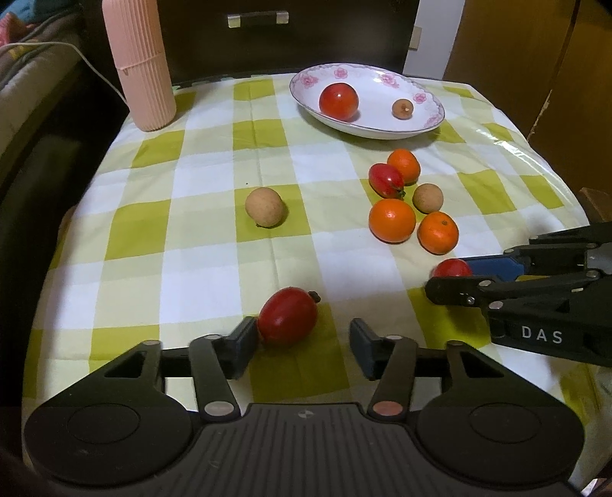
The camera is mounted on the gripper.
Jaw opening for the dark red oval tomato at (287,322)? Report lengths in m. About 0.032 m.
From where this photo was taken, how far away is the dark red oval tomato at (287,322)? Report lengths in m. About 0.150 m.
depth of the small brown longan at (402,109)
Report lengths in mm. About 289 mm.
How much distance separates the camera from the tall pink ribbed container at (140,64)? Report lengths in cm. About 21.1 cm.
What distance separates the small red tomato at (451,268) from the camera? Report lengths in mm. About 171 mm.
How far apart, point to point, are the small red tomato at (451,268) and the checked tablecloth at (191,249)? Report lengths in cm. About 18.3 cm.
